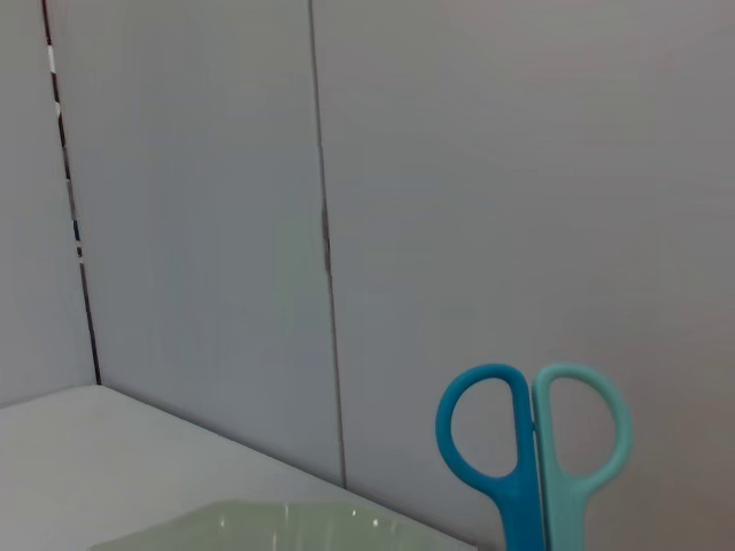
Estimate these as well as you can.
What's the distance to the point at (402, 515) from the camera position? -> 46.8 centimetres
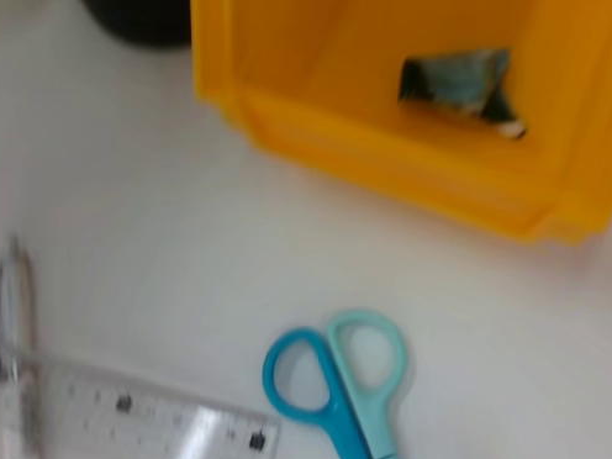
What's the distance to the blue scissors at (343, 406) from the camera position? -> 26.1 centimetres
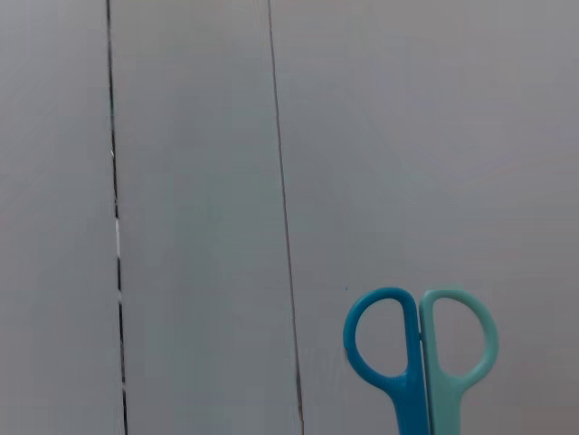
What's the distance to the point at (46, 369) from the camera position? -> 76.1 centimetres
